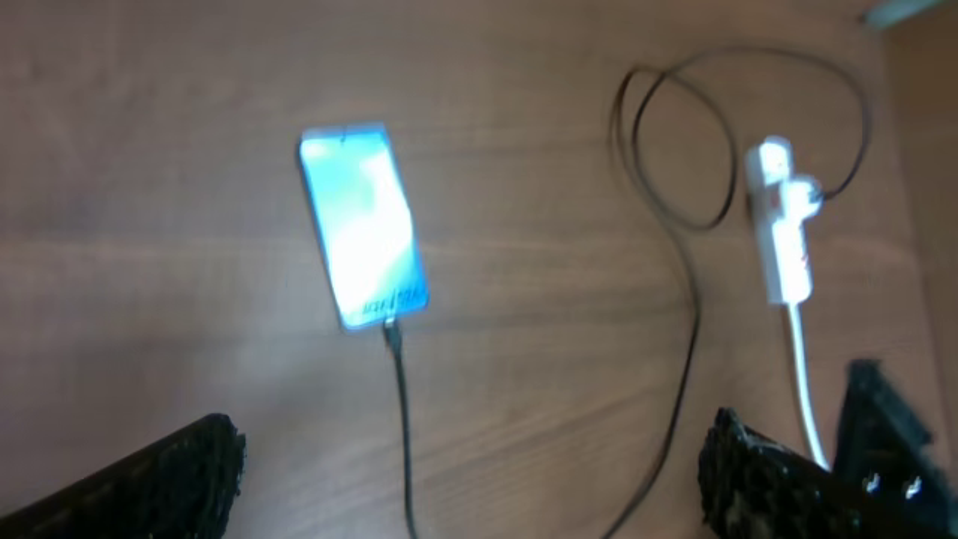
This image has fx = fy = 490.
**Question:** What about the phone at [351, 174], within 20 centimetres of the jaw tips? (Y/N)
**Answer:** N

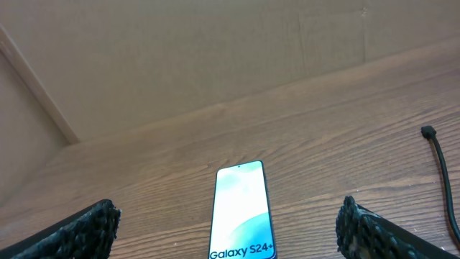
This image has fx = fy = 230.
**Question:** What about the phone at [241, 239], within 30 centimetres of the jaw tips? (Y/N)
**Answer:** Y

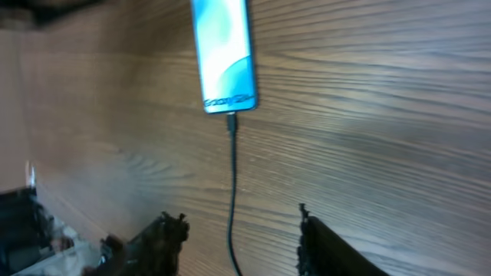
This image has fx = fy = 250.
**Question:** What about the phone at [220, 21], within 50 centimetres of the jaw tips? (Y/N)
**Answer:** Y

